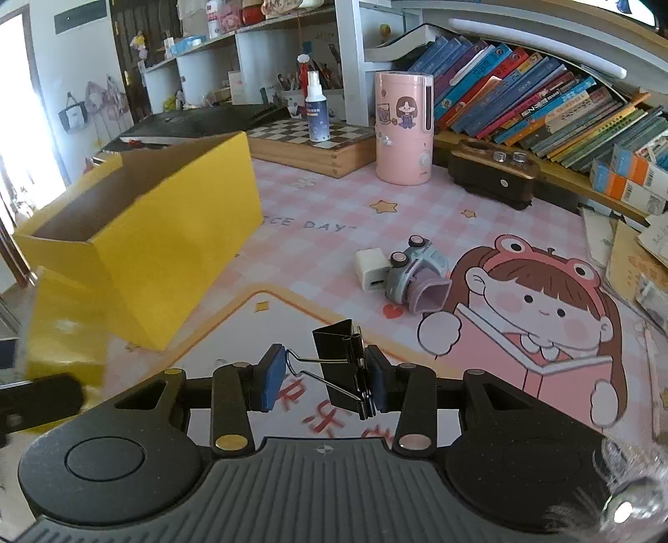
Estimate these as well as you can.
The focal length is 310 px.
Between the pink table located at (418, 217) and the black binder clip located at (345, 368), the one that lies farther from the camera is the pink table.
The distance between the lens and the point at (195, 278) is 27.3cm.
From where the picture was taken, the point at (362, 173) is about 46.8cm away.
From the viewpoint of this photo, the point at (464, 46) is 39.1cm away.
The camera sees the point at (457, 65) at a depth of 42.1cm.
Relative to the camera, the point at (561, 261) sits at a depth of 27.6cm.
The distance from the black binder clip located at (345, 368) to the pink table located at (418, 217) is 28.1cm.
